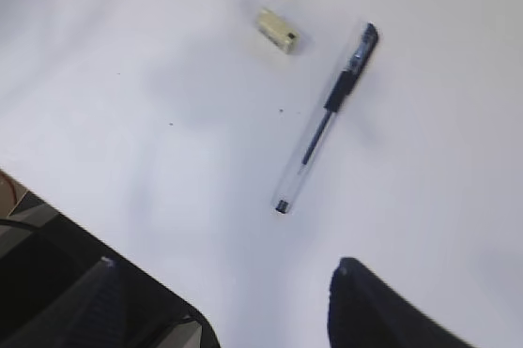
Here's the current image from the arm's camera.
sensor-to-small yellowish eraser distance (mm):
324
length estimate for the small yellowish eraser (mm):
33
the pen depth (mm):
333
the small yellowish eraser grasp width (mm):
17
